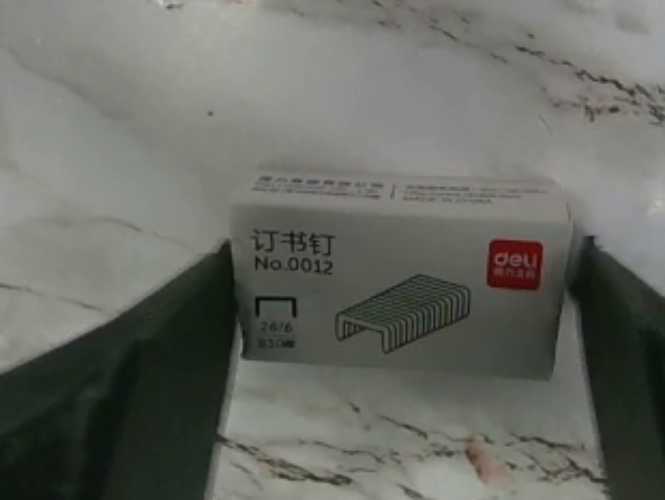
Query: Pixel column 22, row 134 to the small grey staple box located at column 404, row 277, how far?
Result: Approximately 7.2 cm
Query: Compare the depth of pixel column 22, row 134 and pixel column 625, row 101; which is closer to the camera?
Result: Pixel column 625, row 101
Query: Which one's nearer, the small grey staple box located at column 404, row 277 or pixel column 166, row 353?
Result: Pixel column 166, row 353
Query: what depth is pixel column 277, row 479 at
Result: Approximately 18.3 cm
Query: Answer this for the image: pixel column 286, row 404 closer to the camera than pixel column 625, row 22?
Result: No
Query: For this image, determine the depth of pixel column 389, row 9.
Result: Approximately 13.3 cm
